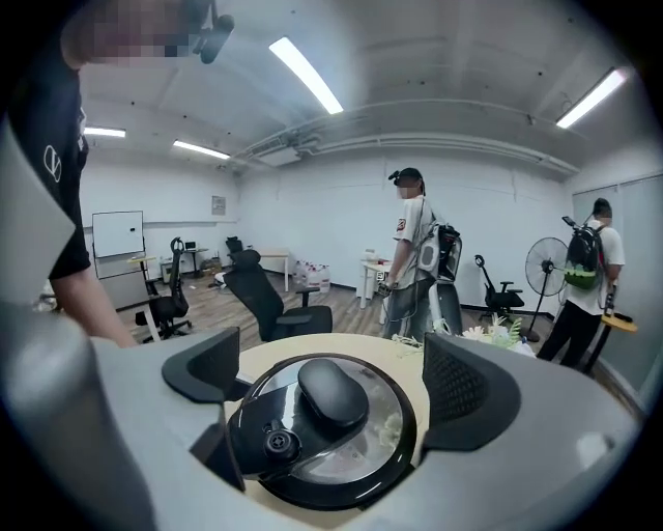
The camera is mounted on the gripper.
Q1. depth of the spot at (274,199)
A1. Depth: 384.1 centimeters.

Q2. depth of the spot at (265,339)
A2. Depth: 112.6 centimeters.

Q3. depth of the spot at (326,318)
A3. Depth: 127.7 centimeters.

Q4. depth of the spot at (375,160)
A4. Depth: 261.6 centimeters.

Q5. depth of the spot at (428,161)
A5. Depth: 221.6 centimeters.

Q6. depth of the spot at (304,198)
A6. Depth: 342.6 centimeters.

